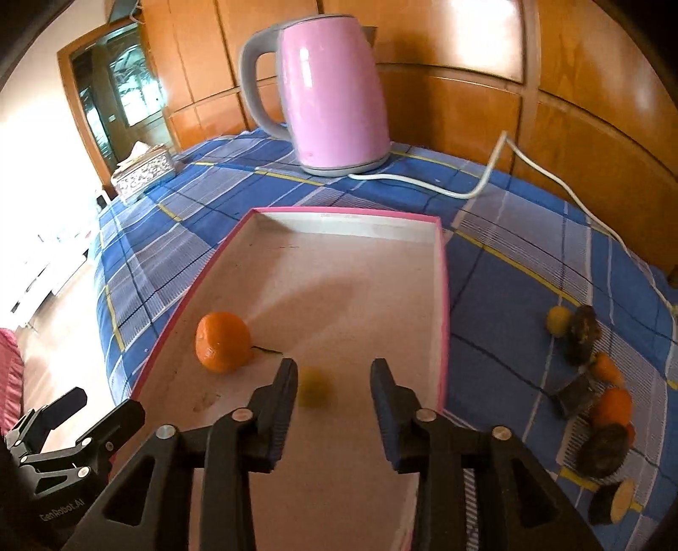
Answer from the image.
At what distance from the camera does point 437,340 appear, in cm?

14.9 cm

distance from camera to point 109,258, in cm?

33.1 cm

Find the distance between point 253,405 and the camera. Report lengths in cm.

8.2 cm

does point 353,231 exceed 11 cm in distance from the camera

yes

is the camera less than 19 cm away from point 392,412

yes

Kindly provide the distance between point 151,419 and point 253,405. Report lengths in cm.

13.9 cm

